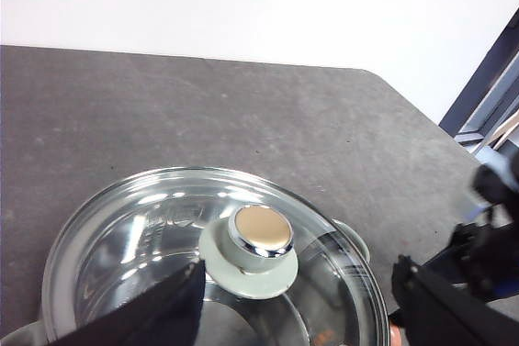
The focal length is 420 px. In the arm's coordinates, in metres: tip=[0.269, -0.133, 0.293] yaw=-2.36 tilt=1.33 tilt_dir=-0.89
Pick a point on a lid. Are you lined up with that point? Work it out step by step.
Lid: pixel (292, 333)
Going straight down, the gripper lands: below the picture
Error right in the picture ≈ 0.074 m
Error up in the picture ≈ 0.139 m
Picture right, in the arm's axes = (cos(yaw), sin(yaw)) = (cos(-2.36), sin(-2.36)) = (-0.710, -0.704)
Picture up, in the arm's axes = (-sin(yaw), cos(yaw)) = (0.704, -0.710)
Move = error right × picture right + error up × picture up = 0.074 × (-0.710, -0.704) + 0.139 × (0.704, -0.710) = (0.045, -0.151) m
Goal = tip + move = (0.269, -0.133) + (0.045, -0.151) = (0.314, -0.284) m
Distance to move = √(0.045² + (-0.151)²) = 0.158 m
Lined up (within 0.02 m)? 0.158 ≥ 0.02, so no
